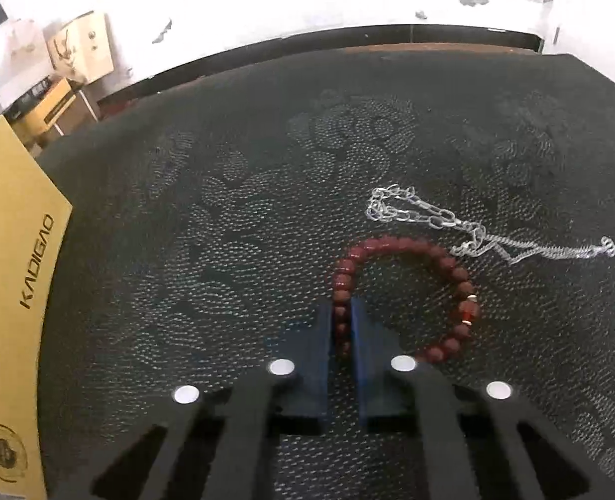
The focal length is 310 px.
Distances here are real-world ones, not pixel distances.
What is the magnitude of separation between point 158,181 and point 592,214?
0.970ft

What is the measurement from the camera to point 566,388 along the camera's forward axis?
88 mm

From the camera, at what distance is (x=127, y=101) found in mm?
1310

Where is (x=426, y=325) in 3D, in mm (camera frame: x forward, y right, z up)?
(120, 50, -33)

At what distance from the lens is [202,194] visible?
18.3 cm

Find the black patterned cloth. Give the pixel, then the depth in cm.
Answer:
[186, 232], 16.9 cm

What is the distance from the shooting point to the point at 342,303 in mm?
128

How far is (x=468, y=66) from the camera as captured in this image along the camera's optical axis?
22.8 cm

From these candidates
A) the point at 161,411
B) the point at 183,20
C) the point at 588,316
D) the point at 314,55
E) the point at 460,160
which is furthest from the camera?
the point at 183,20

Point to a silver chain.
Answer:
(460, 227)

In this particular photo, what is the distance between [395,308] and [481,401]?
0.219ft

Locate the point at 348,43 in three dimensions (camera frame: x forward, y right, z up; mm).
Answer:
(1201, 173, 978)

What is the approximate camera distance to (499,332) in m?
0.111

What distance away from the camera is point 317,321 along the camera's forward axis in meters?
0.109

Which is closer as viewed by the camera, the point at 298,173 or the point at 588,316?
the point at 588,316

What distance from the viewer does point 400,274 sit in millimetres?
134

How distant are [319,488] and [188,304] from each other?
105 mm

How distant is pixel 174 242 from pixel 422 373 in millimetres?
147

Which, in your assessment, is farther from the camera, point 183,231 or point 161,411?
point 183,231
